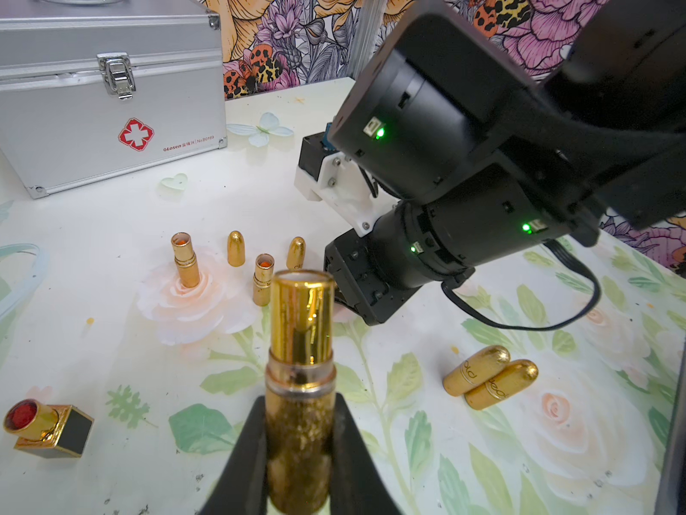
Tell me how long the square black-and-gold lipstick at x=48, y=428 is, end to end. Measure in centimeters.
5.7 cm

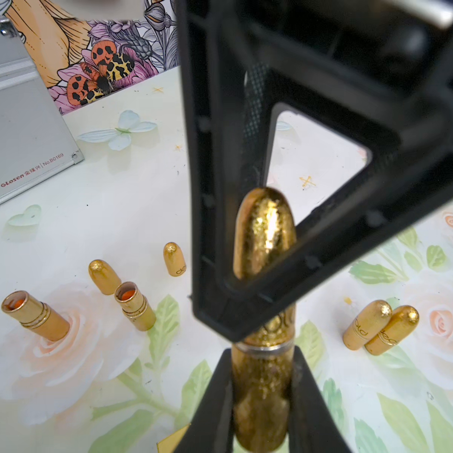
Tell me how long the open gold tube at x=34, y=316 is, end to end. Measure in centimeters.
5.9 cm

